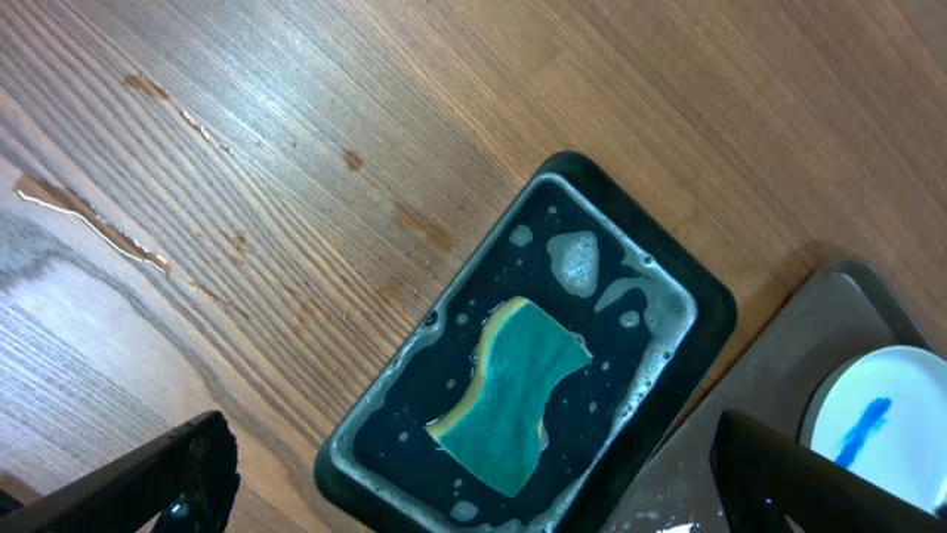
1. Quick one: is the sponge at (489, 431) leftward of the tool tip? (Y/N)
N
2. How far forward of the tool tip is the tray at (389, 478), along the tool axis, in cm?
15.6 cm forward.
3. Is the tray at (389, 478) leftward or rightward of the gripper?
My answer: left.
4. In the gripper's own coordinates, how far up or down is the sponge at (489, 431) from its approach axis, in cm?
Go 17.7 cm down.
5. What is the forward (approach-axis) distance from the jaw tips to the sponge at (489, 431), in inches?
The sponge at (489, 431) is 7.0 in ahead.
